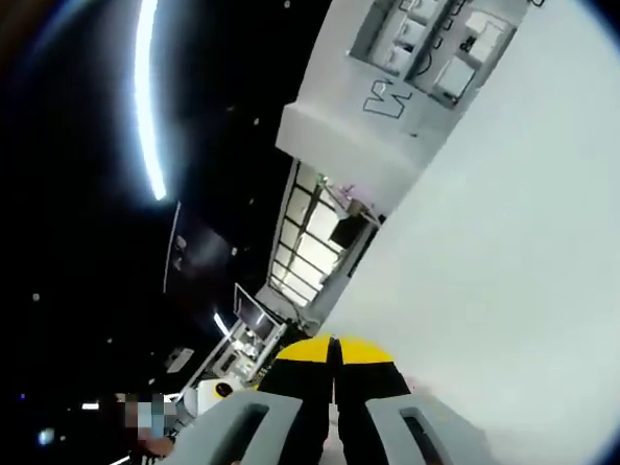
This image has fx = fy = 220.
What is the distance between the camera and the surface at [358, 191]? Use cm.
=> 301.1 cm
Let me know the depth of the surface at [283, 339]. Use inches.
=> 30.0 in
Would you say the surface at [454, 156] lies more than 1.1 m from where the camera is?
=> nope
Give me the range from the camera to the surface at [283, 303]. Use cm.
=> 576.5 cm
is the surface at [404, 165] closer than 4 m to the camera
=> yep
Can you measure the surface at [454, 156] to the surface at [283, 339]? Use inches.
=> 33.4 in
